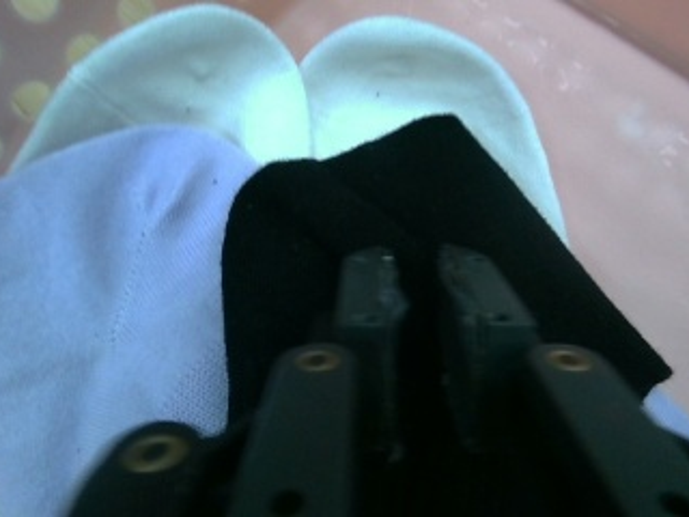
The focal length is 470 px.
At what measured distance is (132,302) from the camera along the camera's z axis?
0.361 ft

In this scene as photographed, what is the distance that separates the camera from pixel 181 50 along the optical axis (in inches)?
4.54

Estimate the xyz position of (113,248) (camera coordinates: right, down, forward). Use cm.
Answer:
(-5.4, -0.2, 11.2)

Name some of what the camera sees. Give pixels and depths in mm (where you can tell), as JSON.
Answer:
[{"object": "black sock", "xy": [401, 205]}, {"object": "lavender sock", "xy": [78, 291], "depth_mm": 107}]

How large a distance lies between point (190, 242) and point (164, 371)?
0.030 meters

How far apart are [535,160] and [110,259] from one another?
0.109m

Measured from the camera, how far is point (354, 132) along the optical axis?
5.14 inches

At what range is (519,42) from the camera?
0.141m

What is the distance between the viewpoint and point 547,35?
5.54 inches

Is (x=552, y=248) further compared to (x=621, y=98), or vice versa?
(x=621, y=98)

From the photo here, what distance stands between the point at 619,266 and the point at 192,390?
0.372 feet

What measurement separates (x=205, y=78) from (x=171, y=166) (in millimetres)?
25

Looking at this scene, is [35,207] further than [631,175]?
No

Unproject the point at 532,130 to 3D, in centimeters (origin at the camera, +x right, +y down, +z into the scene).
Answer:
(5.0, -3.4, 12.2)

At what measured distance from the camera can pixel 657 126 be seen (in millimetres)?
131

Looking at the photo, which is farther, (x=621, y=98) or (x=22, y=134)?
(x=621, y=98)

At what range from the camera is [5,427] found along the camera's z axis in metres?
0.103

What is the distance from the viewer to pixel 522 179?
0.409 ft
